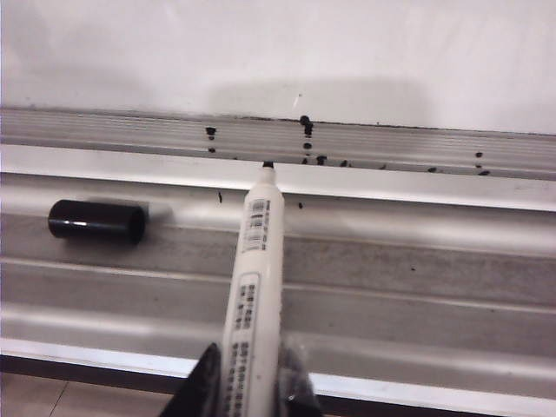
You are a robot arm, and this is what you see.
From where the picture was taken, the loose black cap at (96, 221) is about 5.8 inches away.
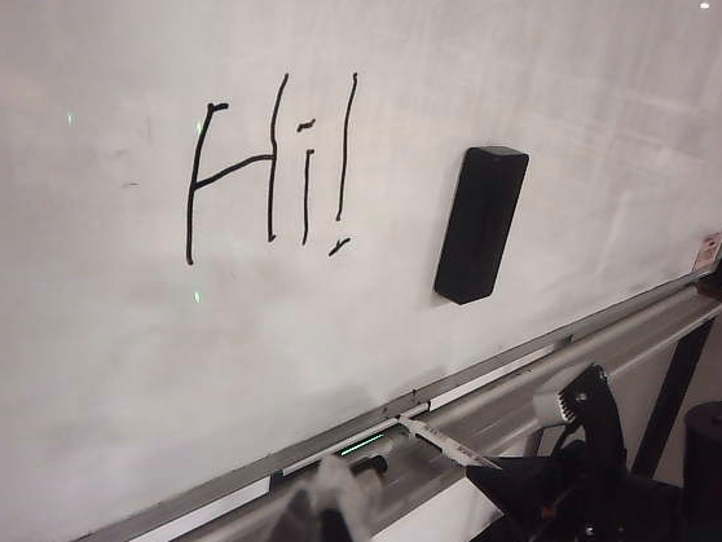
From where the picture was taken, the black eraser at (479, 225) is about 17.7 inches away.
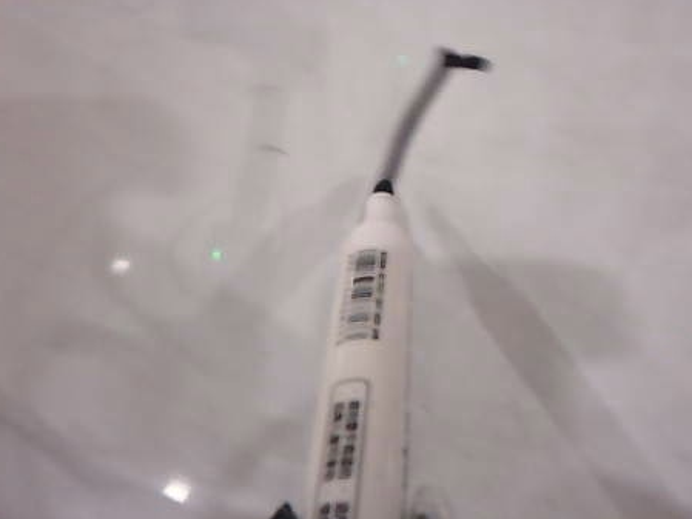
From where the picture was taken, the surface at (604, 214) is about 6.3 inches away.
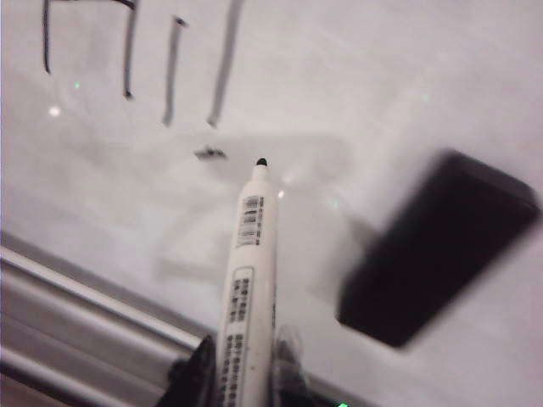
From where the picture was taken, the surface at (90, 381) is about 11.6 inches away.
